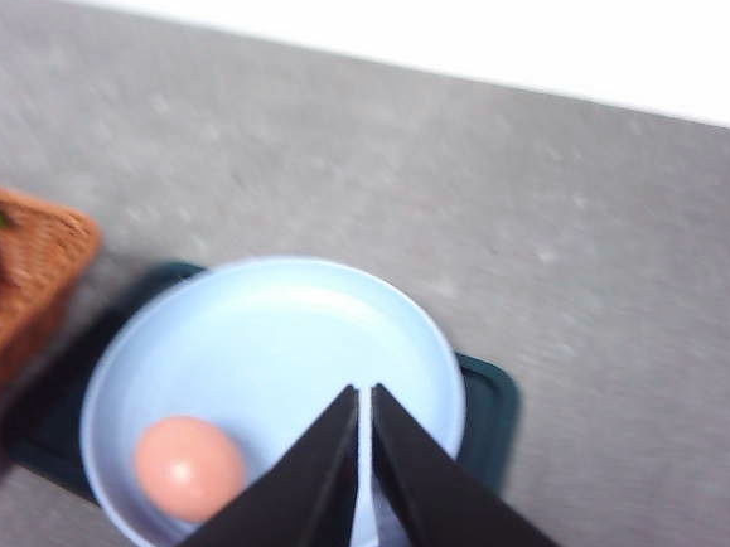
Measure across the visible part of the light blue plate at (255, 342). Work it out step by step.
Physical size: about 20.0 cm
Edge pixels: (82, 447), (436, 327)
Apparent size = sqrt((436 - 82)^2 + (447 - 327)^2) = 374 px
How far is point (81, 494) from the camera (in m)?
0.295
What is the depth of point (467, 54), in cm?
65.3
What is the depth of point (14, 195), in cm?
37.7
